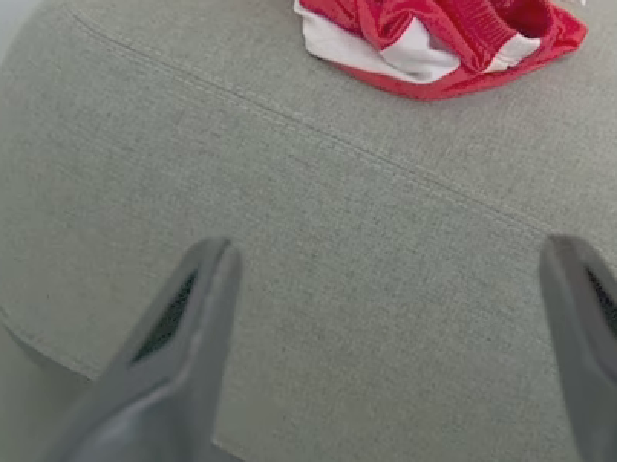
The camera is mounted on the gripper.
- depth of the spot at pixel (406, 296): 36.9 centimeters
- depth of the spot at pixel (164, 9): 41.9 centimeters
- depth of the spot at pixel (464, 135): 37.6 centimeters
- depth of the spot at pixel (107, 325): 46.5 centimeters
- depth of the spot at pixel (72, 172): 42.3 centimeters
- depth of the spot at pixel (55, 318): 48.6 centimeters
